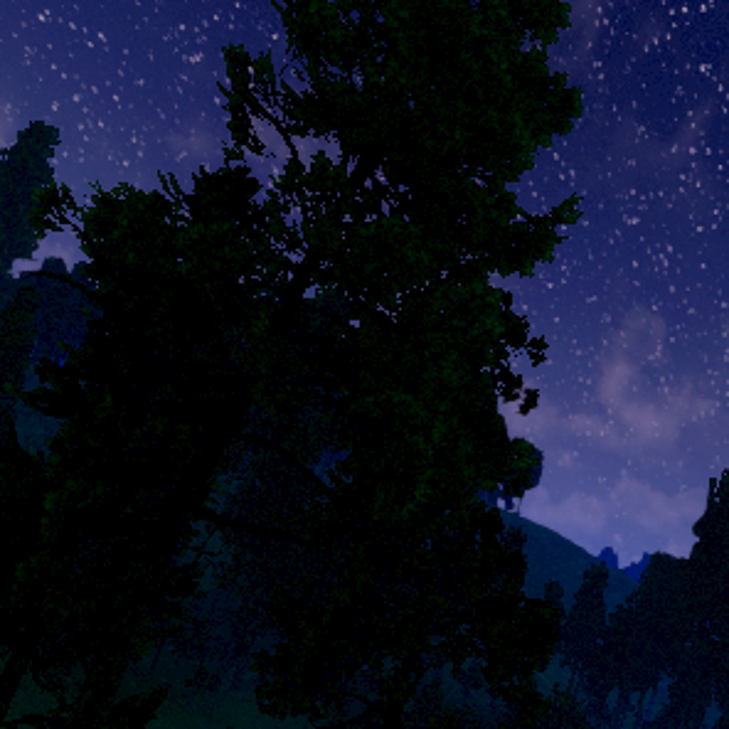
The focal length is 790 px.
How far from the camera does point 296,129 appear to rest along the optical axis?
23.3 m

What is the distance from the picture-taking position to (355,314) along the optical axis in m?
24.4

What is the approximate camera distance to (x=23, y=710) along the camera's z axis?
269ft

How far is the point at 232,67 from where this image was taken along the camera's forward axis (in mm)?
20496

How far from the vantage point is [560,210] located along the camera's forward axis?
64.8 ft
